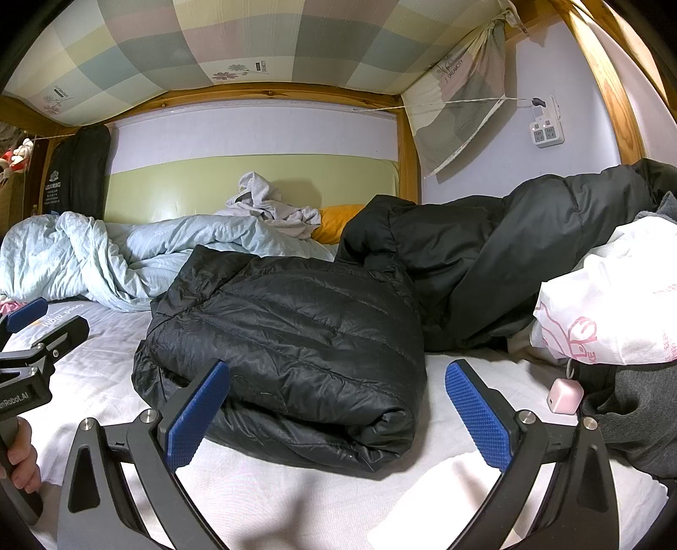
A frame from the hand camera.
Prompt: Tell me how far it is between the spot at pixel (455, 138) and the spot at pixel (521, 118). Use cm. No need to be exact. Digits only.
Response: 25

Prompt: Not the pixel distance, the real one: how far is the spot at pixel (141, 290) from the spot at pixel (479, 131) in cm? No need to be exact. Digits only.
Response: 119

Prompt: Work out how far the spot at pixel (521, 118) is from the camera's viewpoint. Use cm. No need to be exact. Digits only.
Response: 51

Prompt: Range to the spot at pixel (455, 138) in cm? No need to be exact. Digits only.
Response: 71

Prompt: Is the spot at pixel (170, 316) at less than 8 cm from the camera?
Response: No.

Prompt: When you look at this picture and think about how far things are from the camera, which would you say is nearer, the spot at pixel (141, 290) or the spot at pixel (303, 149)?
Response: spot at pixel (141, 290)

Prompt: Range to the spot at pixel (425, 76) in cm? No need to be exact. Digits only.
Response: 76

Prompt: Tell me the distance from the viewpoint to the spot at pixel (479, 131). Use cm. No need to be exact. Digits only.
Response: 70

